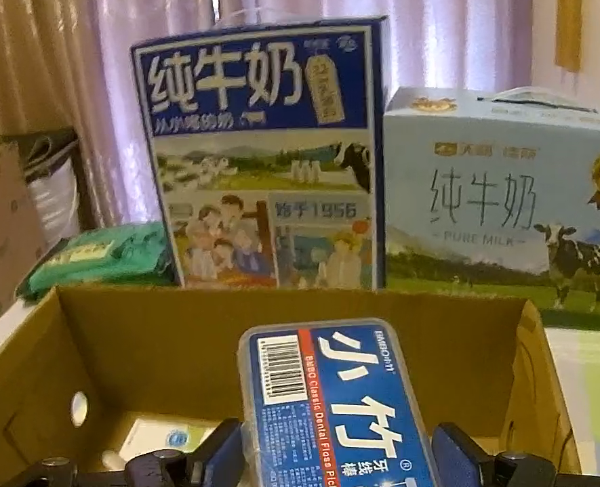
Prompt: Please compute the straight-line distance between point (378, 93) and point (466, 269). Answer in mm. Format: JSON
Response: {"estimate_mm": 176}

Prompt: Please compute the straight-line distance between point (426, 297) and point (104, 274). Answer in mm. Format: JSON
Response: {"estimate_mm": 390}

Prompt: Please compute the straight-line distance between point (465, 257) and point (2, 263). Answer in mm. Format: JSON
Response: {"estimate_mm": 1182}

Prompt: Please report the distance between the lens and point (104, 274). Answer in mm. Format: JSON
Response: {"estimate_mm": 545}

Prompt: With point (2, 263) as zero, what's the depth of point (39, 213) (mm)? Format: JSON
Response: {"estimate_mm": 191}

